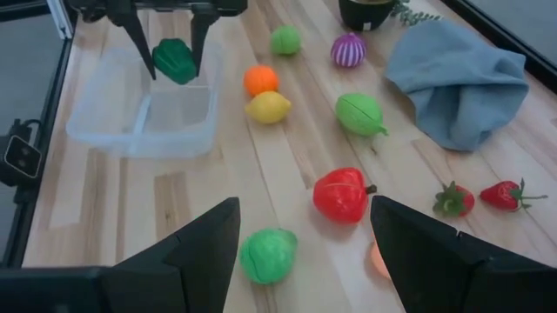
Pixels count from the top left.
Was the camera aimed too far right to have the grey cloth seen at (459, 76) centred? no
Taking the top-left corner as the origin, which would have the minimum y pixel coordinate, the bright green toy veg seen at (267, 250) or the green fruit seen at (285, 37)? the green fruit
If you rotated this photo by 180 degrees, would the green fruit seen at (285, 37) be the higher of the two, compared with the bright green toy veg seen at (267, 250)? no
